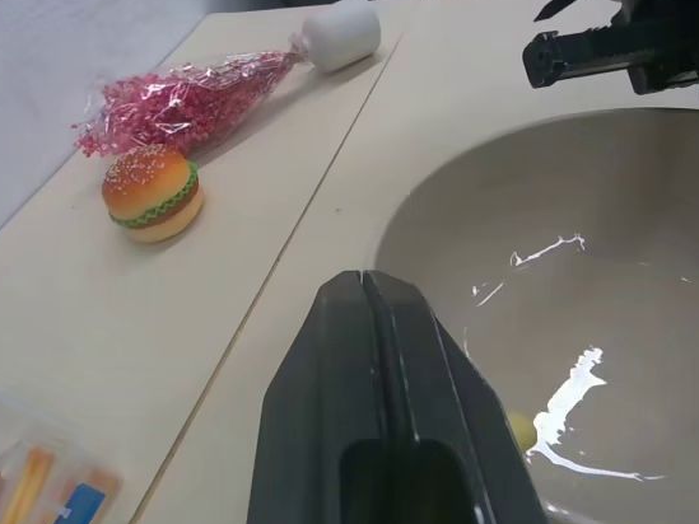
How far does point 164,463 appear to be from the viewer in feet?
0.998

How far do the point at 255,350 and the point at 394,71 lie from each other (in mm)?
352

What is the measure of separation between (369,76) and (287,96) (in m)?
0.094

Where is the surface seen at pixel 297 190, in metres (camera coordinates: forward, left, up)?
(0.449, 0.047, 0.064)

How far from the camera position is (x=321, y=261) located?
384 mm

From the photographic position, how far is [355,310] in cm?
7.4

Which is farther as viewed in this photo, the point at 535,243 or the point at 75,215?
the point at 75,215

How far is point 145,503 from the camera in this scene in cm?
28.8

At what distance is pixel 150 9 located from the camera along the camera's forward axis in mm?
702

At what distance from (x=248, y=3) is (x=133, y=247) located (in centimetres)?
61.1

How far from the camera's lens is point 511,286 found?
0.208 metres

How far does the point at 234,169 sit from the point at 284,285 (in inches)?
6.76

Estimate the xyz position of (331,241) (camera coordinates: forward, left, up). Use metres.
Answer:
(0.396, 0.015, 0.016)

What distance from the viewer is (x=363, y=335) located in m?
0.070

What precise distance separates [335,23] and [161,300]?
13.42 inches

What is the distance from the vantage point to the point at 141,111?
0.495 metres

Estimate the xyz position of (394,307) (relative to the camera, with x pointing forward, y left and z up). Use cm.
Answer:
(7.3, -0.6, -0.7)

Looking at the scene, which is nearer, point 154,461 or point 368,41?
point 154,461

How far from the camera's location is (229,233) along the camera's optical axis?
43.2 cm

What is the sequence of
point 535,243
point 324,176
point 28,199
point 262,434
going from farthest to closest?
point 28,199 → point 324,176 → point 535,243 → point 262,434

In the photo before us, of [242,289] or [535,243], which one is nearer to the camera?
[535,243]

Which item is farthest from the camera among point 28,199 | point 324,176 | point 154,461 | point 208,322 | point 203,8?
point 203,8

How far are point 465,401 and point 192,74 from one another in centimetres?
52.4
